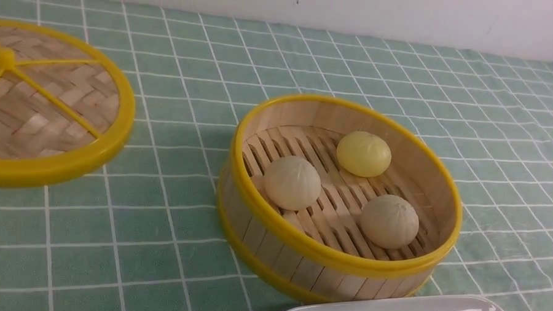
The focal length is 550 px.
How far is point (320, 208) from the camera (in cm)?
52.0
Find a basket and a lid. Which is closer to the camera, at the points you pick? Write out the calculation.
Basket: pixel (305, 248), depth ≈ 43.1 cm
Lid: pixel (10, 100), depth ≈ 47.7 cm
Depths: 43.1 < 47.7
Closer to the camera: basket
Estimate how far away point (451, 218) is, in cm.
51.4
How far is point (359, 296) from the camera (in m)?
0.464
